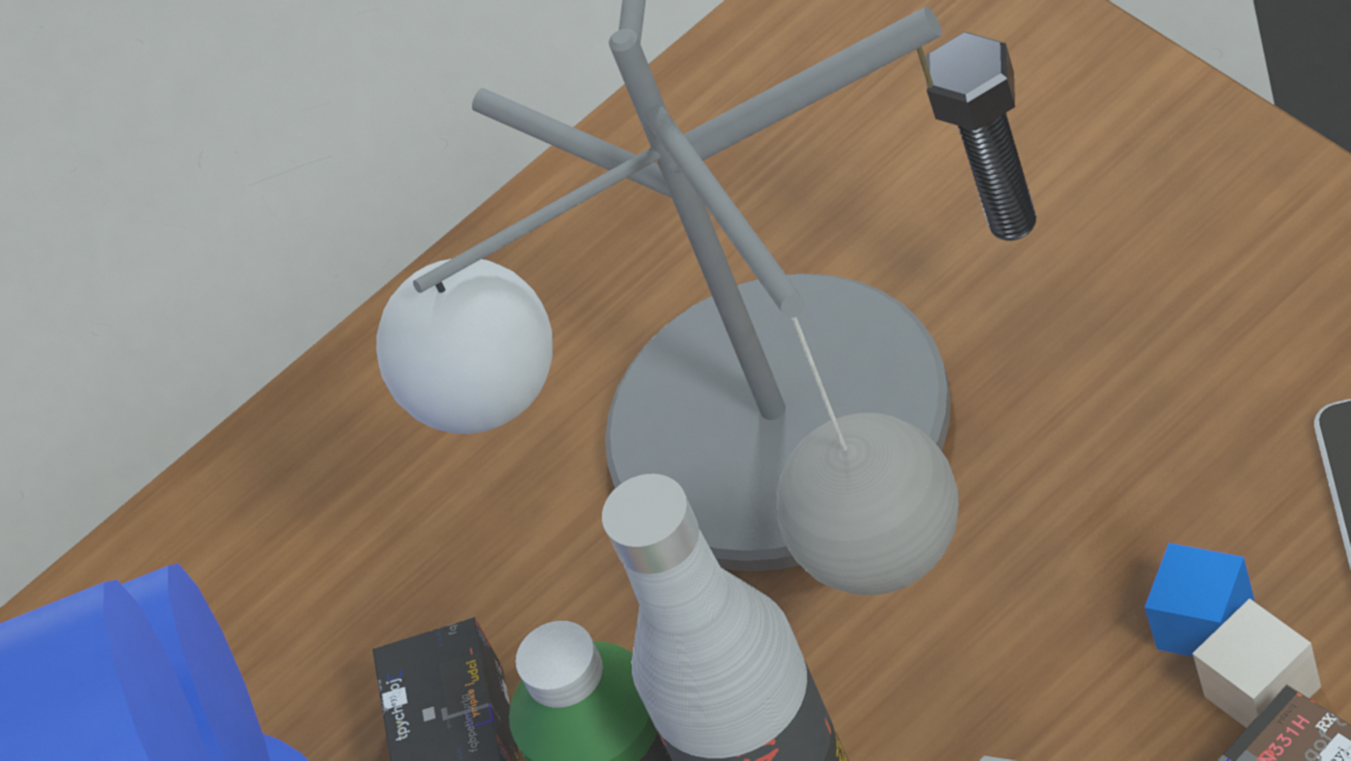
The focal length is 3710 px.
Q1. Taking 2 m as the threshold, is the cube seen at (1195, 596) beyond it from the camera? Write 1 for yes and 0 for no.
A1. 0

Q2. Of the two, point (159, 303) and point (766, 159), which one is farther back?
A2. point (159, 303)

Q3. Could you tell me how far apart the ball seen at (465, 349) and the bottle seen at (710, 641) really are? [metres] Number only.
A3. 0.15

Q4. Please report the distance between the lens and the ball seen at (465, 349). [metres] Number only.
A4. 1.37

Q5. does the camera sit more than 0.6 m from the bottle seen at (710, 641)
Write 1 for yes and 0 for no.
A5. 1

